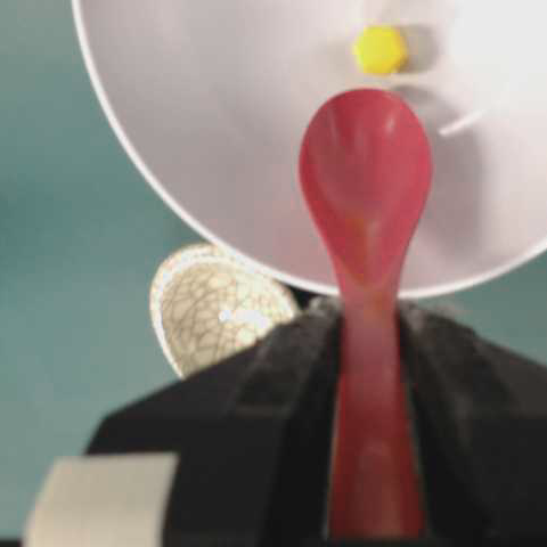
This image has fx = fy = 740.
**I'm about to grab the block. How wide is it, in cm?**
1.5

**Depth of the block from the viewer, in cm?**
20.9

